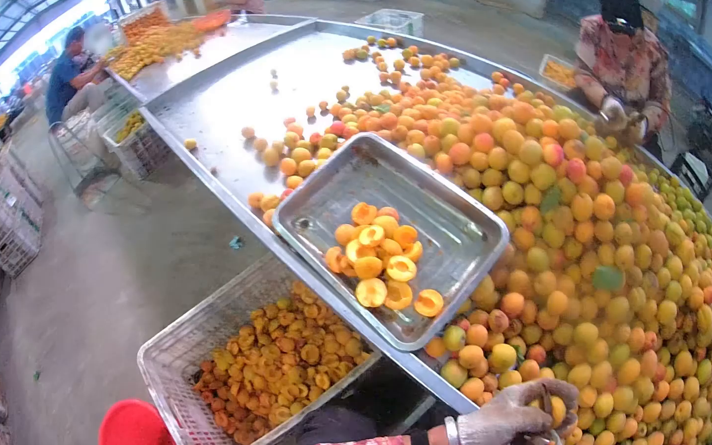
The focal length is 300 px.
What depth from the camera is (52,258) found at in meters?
0.99

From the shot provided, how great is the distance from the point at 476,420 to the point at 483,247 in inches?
11.35

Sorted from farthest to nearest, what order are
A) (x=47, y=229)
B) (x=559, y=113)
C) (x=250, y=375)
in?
(x=47, y=229) → (x=250, y=375) → (x=559, y=113)

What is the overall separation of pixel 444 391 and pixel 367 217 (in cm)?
31.5

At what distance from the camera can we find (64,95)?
1.29 meters

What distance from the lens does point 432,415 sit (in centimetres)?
46.4

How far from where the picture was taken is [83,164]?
141.1 cm

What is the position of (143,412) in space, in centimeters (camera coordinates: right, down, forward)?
(-47.3, 43.3, 46.1)

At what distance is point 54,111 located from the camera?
1.21 m

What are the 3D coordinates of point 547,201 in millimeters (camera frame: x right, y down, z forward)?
(320, -37, 433)

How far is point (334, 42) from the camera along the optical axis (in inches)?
50.06

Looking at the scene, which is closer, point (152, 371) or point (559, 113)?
point (559, 113)

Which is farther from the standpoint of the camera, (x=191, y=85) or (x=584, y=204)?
(x=191, y=85)

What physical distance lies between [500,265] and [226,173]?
26.35 inches

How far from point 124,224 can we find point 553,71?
259.0 centimetres

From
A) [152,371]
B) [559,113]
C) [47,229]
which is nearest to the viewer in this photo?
[559,113]

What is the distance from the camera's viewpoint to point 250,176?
719mm

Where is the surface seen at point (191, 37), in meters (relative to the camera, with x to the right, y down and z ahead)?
(-1.168, -1.387, 1.691)

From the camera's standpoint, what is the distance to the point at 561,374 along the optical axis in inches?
14.55

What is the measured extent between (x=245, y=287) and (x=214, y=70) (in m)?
1.09

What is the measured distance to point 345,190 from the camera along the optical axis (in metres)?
0.58

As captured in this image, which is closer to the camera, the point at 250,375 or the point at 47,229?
the point at 250,375

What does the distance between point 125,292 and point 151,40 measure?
2.15 meters
